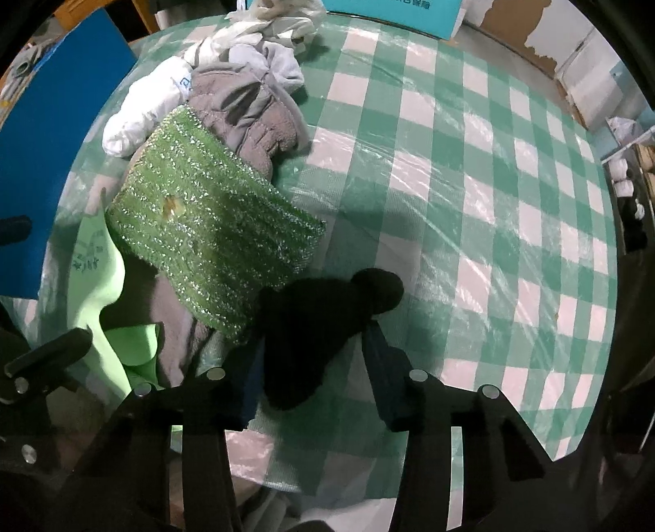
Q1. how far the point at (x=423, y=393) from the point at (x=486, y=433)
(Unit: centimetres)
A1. Roughly 2.5 centimetres.

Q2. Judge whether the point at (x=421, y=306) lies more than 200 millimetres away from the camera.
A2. No.

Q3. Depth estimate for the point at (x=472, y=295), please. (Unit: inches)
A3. Roughly 5.8 inches.

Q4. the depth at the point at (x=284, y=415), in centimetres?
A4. Roughly 12.2 centimetres.

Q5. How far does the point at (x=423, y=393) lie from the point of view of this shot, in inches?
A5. Roughly 2.6 inches.

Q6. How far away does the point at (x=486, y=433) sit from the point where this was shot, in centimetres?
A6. Roughly 4.7 centimetres.

